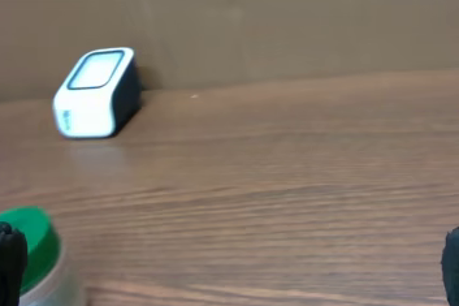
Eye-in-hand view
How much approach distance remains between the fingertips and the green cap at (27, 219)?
about 159 millimetres
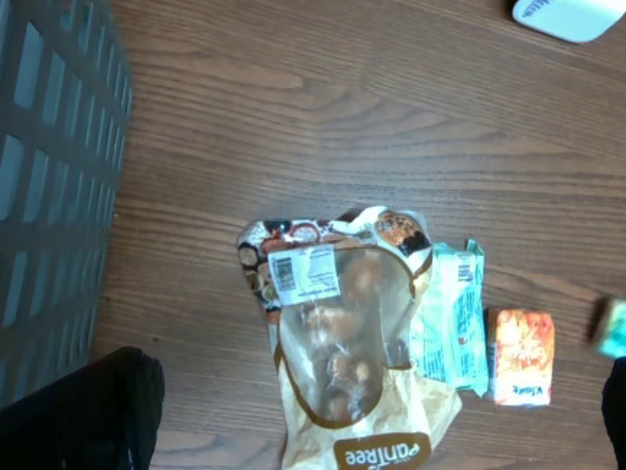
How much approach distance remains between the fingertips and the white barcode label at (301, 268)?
about 215 millimetres
